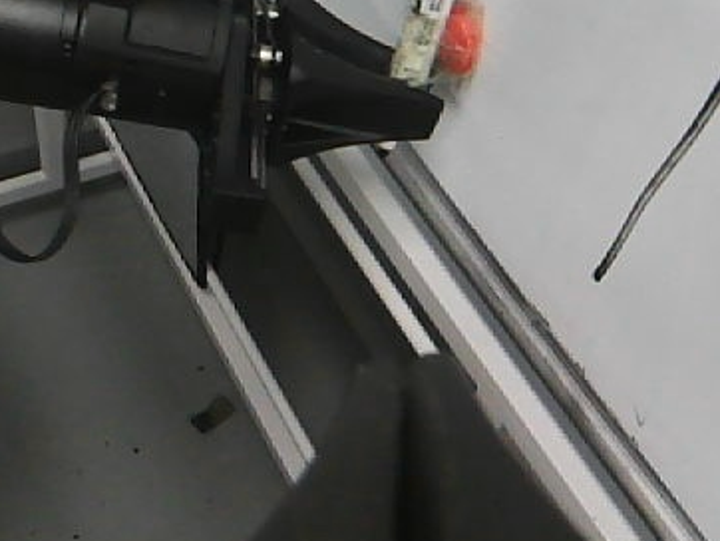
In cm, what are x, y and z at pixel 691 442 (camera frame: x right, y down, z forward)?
(11.6, 6.0, 34.3)

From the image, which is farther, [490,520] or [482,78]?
[482,78]

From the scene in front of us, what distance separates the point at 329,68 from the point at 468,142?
74mm

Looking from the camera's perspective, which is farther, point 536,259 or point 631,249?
point 536,259

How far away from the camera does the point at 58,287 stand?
136.9 cm

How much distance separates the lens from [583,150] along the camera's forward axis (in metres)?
0.337

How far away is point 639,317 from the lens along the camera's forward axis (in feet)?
1.126

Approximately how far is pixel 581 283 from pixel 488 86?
8.4 cm

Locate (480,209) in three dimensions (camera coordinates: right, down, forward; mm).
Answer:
(51, -26, 411)

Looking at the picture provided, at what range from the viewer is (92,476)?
1.233 meters

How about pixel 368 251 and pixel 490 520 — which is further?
pixel 368 251

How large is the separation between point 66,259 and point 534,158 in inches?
44.71

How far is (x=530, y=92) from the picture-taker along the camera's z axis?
1.156ft

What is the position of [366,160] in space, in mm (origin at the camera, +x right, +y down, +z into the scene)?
(3, -57, 504)

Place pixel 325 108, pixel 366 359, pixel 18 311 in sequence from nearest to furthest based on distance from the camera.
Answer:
pixel 325 108, pixel 366 359, pixel 18 311

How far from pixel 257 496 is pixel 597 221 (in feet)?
3.185

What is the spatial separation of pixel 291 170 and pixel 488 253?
0.741 feet

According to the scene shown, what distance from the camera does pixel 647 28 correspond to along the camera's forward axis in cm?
28.9

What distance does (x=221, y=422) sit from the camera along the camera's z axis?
1292mm

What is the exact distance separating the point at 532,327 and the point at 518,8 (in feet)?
0.444

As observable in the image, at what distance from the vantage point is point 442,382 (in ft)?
0.341

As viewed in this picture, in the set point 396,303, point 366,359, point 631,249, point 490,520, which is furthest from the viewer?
point 366,359

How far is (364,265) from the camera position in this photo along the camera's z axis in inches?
21.37
